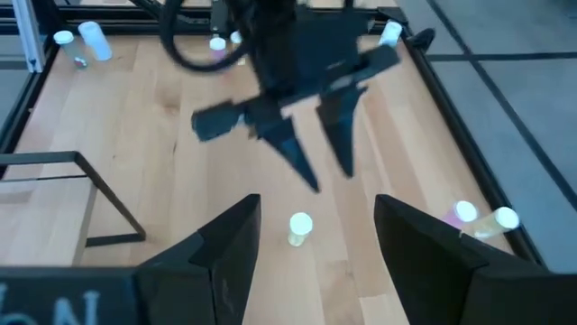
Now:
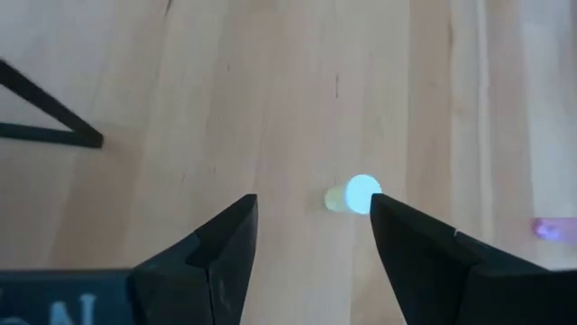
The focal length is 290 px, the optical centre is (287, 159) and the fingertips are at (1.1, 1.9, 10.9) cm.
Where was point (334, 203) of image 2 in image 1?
[293, 239]
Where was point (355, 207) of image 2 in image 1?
[299, 231]
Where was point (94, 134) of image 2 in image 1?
[142, 231]
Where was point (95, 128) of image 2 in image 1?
[142, 227]
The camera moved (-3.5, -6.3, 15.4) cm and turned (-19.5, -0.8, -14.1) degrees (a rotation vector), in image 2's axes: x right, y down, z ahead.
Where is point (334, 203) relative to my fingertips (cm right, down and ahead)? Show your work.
Same point in image 1: (293, 239)
Lens distortion: small
Without the rotation = (293, 239) rotated by (19.5, 0.8, 14.1) degrees = (290, 139)
Disparity in y = 139 − 203 = -64 px
Pixels from centre = 139 − 159 = -20 px
Depth = (focal length × move down − pixels from centre × move ahead) ÷ disparity = (290 × (-6.3) − (-20) × 15.4) ÷ (-64) = (-1827 − (-308)) ÷ (-64) = -1519 ÷ (-64) = 23.7 cm
Right of the camera = (x − centre x) × depth ÷ focal length = (334 − 287) × 23.7 ÷ 290 = 3.8 cm
Down from the camera = (y − centre y) × depth ÷ focal length = (203 − 159) × 23.7 ÷ 290 = 3.6 cm
Offset = (right, down, depth) − fingertips = (3.8, 3.6, 23.7) − (1.1, 1.9, 10.9) = (2.7, 1.7, 12.8) cm
Between the fingers? no
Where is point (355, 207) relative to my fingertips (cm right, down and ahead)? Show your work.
Same point in image 1: (299, 231)
Lens distortion: small
Without the rotation = (299, 231) rotated by (19.5, 0.8, 14.1) degrees = (297, 133)
Disparity in y = 133 − 207 = -74 px
Pixels from centre = 133 − 159 = -26 px
Depth = (focal length × move down − pixels from centre × move ahead) ÷ disparity = (290 × (-6.3) − (-26) × 15.4) ÷ (-74) = (-1827 − (-400.4)) ÷ (-74) = -1426.6 ÷ (-74) = 19.3 cm
Right of the camera = (x − centre x) × depth ÷ focal length = (355 − 287) × 19.3 ÷ 290 = 4.5 cm
Down from the camera = (y − centre y) × depth ÷ focal length = (207 − 159) × 19.3 ÷ 290 = 3.2 cm
Offset = (right, down, depth) − fingertips = (4.5, 3.2, 19.3) − (1.1, 1.9, 10.9) = (3.4, 1.3, 8.4) cm
Between the fingers? no
